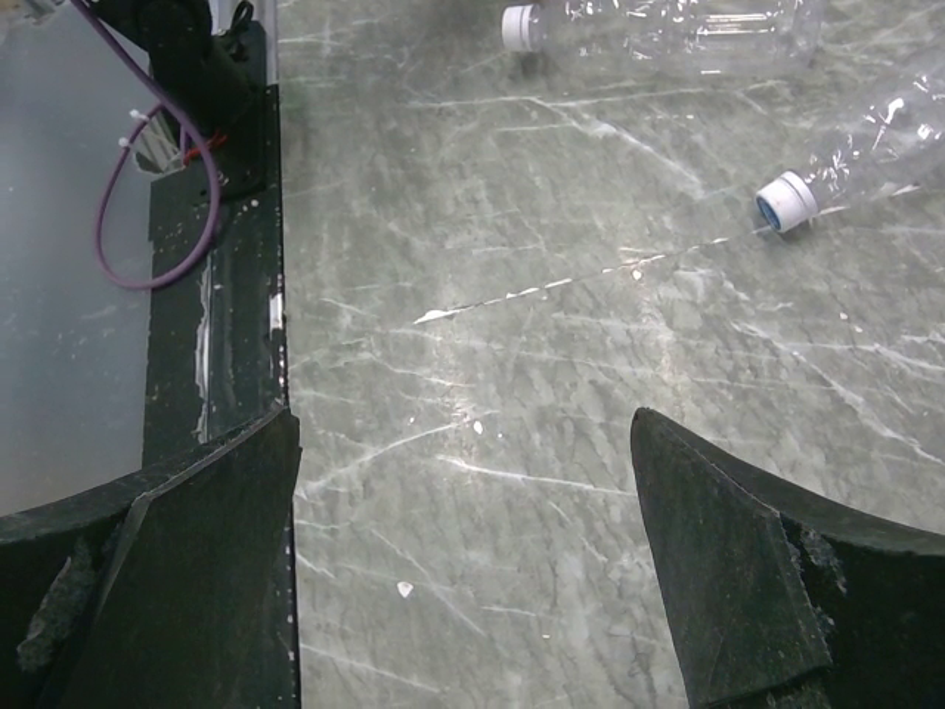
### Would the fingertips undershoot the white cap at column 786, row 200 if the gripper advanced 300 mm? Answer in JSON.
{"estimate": false}

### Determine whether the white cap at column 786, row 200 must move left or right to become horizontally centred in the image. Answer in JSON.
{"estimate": "left"}

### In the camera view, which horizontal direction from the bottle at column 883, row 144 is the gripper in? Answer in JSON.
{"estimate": "left"}

